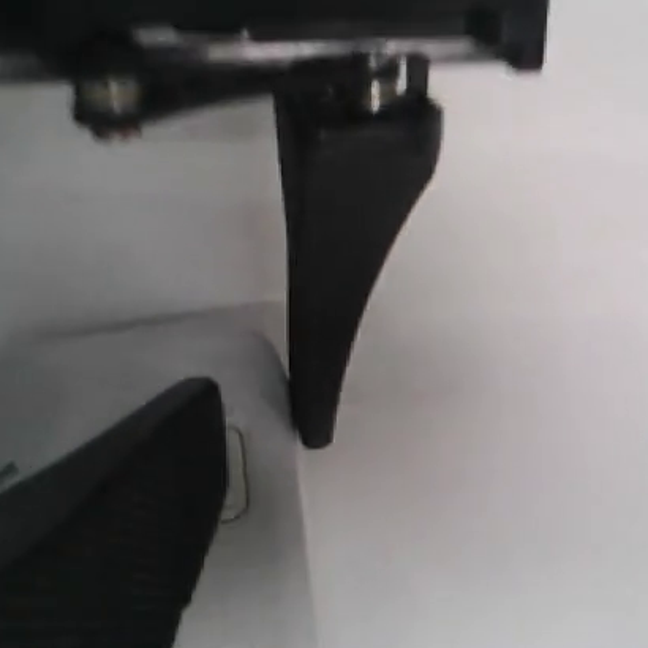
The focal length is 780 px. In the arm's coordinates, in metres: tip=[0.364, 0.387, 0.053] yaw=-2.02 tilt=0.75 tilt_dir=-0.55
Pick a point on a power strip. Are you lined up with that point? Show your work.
Power strip: pixel (106, 370)
Where the gripper would land, going straight down: (408, 511)
Gap right in the image ≈ -0.066 m
Gap up in the image ≈ 0.026 m
Image right, in the arm's axes = (cos(yaw), sin(yaw)) = (cos(-2.02), sin(-2.02)) = (-0.434, -0.901)
Image up, in the arm's axes = (-sin(yaw), cos(yaw)) = (0.901, -0.434)
Move = gap right × image right + gap up × image up = -0.066 × (-0.434, -0.901) + 0.026 × (0.901, -0.434) = (0.052, 0.048) m
Goal = tip + move = (0.364, 0.387) + (0.052, 0.048) = (0.416, 0.435) m
Length of the move = √(0.052² + 0.048²) = 0.071 m
Lined up (within 0.02 m)? 0.071 ≥ 0.02, so no
